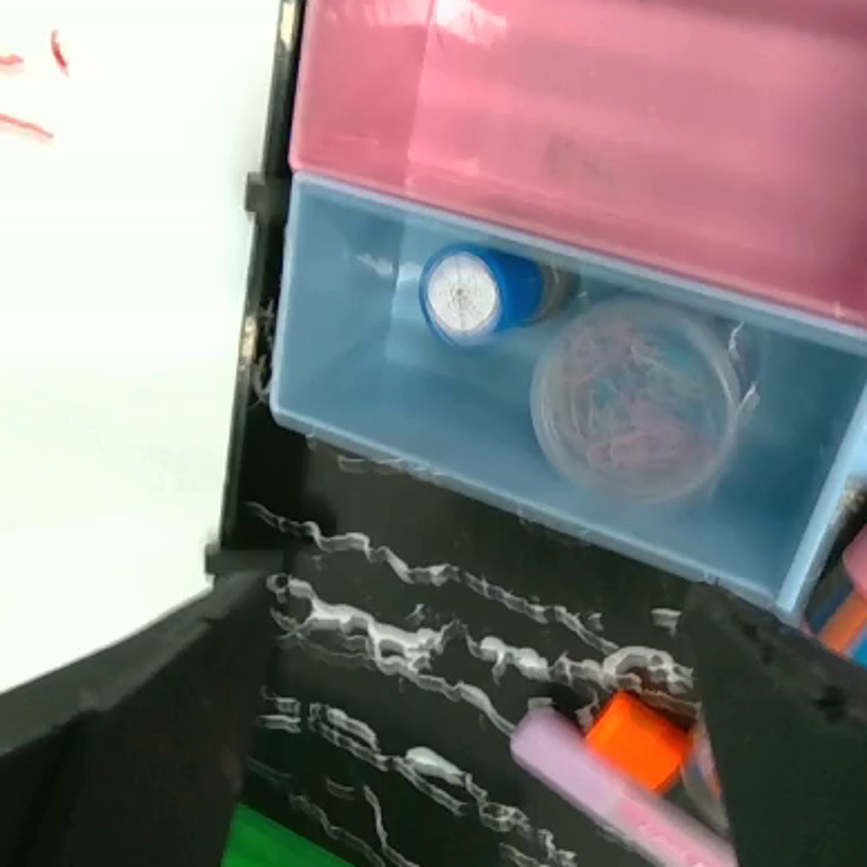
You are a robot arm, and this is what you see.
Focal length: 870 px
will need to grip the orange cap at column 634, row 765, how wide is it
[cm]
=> 3.4 centimetres
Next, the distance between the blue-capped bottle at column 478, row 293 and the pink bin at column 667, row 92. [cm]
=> 9.3 centimetres
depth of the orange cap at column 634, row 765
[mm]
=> 328 millimetres
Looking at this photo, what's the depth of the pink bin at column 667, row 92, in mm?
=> 267 millimetres
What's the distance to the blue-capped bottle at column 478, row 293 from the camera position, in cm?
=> 24.0 centimetres
